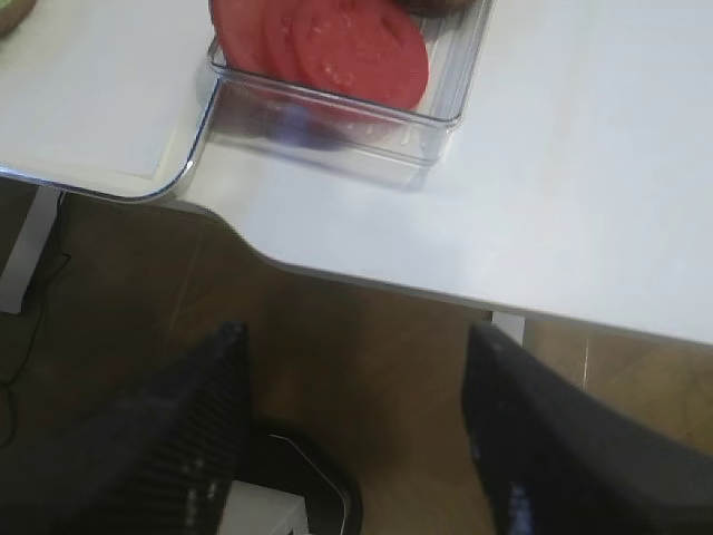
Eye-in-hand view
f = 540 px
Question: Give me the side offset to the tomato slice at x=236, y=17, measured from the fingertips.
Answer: About 5.9 centimetres to the left.

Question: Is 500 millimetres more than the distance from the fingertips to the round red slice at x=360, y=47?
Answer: yes

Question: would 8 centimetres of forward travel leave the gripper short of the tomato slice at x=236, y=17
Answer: yes

